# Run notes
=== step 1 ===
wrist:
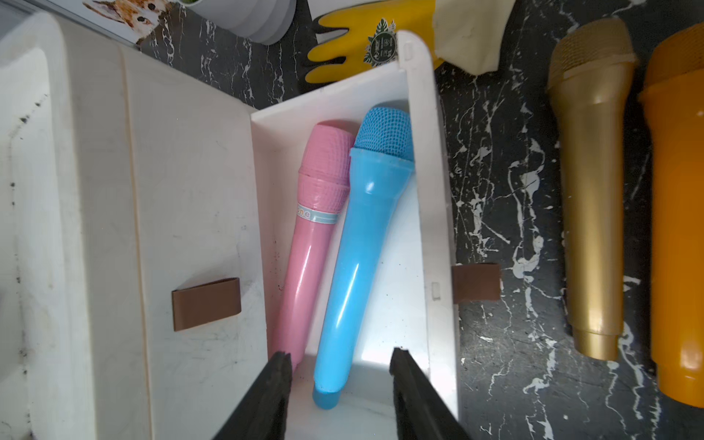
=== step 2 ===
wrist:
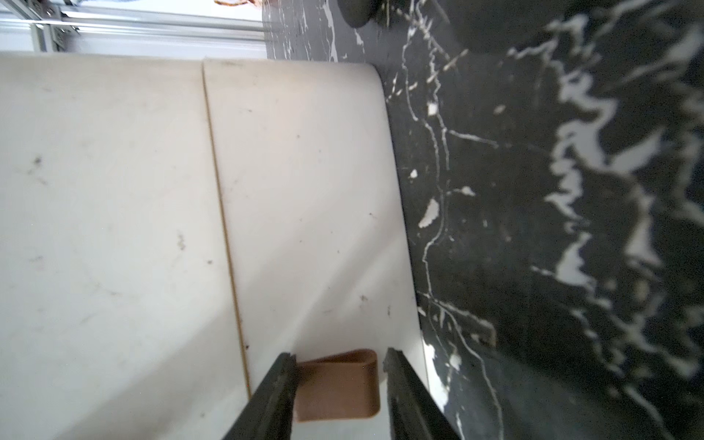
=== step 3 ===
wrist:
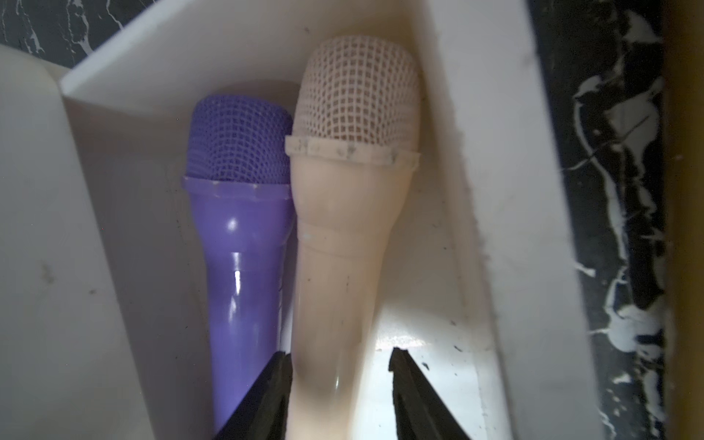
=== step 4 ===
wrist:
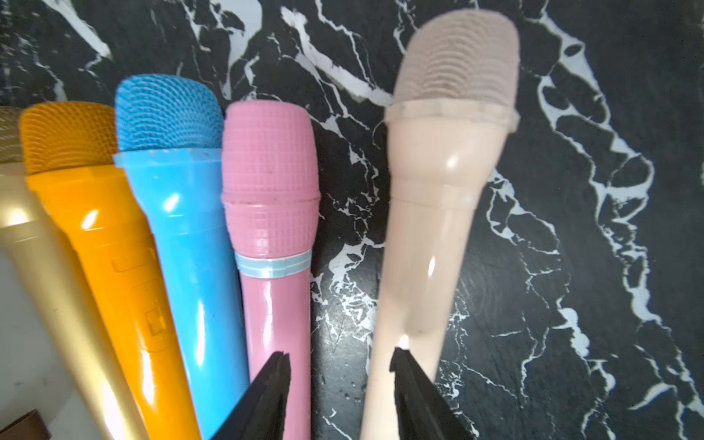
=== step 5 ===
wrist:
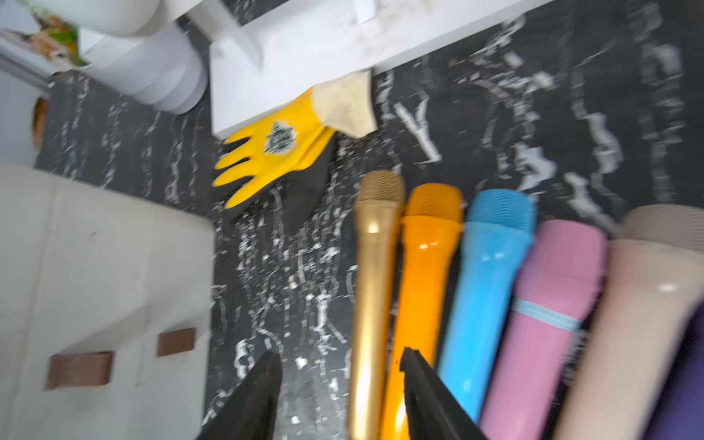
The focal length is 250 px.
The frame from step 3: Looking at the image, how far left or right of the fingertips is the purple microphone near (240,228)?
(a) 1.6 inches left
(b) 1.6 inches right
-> (a) 1.6 inches left
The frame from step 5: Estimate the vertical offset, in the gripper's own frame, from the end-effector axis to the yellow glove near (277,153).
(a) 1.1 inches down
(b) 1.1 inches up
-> (b) 1.1 inches up
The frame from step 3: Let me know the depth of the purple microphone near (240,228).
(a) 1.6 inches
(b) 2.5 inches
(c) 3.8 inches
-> (c) 3.8 inches
